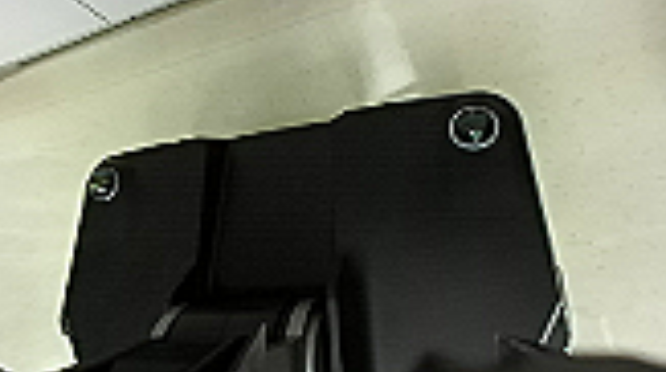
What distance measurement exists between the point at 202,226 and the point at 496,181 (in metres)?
0.376

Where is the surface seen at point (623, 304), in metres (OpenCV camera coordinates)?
(0.463, 0.189, 0.593)

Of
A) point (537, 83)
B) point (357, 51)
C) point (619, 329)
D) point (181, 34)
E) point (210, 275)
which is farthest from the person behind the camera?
point (181, 34)

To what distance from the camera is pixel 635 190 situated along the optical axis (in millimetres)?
619

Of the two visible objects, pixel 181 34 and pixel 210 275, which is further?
pixel 181 34

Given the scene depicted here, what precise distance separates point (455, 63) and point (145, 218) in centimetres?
63.3

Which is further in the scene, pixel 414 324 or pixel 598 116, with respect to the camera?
pixel 598 116

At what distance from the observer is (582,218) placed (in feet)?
2.070

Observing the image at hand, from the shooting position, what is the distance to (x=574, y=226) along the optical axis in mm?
632

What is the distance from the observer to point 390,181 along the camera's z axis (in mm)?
437

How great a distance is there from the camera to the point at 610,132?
0.646 m

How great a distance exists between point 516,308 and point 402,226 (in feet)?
0.461

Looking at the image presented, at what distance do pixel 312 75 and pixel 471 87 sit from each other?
33.7 cm

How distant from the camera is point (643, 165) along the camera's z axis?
623 mm

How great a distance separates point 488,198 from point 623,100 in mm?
450

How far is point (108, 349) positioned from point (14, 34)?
796mm

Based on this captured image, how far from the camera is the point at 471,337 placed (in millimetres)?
380

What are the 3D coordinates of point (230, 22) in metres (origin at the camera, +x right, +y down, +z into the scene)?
(-0.251, -0.403, 0.904)

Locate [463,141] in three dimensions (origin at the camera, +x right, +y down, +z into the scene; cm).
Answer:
(14.9, -5.1, 42.2)

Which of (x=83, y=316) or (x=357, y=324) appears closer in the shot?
(x=357, y=324)

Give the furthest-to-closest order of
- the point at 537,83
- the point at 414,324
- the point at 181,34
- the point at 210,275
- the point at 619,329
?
the point at 181,34 → the point at 537,83 → the point at 619,329 → the point at 210,275 → the point at 414,324

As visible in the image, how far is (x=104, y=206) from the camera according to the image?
56.2 cm

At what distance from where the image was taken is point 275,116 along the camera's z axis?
83.0 cm
